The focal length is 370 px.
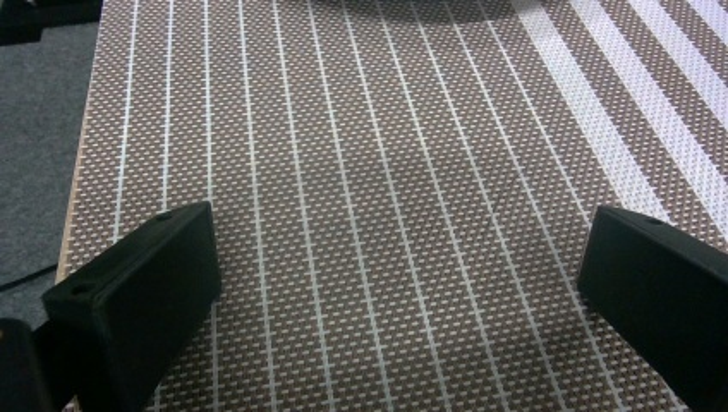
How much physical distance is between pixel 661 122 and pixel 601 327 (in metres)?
0.073

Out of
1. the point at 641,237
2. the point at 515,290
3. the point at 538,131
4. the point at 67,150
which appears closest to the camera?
the point at 641,237

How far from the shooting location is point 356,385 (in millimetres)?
86

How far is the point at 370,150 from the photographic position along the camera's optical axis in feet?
0.372

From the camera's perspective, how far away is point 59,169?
0.859m

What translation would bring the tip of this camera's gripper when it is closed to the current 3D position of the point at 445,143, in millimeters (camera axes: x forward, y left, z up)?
(1, -15, 27)

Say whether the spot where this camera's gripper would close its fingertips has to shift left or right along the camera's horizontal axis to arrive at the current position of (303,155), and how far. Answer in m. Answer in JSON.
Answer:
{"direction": "left", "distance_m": 0.028}

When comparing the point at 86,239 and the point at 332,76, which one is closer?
the point at 86,239

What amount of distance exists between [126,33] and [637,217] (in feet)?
0.549

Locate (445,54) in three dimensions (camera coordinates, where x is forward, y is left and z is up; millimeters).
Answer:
(131, -29, 54)

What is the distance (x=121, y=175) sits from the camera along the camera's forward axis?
10.9cm

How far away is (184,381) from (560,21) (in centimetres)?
16.8

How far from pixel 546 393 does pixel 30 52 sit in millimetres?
1406

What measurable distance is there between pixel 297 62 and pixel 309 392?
0.337 ft

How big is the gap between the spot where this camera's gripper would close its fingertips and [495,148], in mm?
40

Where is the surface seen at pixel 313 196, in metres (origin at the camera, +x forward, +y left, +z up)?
(0.107, 0.015, 0.003)

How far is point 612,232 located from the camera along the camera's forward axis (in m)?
0.076

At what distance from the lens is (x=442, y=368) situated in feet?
0.287

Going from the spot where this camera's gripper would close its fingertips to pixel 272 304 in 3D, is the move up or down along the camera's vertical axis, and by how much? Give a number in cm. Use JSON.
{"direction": "down", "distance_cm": 1.7}

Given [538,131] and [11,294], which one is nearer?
[538,131]

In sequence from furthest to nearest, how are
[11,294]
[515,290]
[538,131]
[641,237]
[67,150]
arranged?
[67,150], [11,294], [538,131], [515,290], [641,237]

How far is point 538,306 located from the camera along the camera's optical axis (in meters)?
0.094

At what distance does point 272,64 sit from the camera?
0.128 m

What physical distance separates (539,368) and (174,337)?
0.080 m

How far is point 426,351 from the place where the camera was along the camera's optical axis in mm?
89

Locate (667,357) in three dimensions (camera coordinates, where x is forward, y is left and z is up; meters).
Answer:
(0.065, -0.053, -0.027)

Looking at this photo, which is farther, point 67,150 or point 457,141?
point 67,150
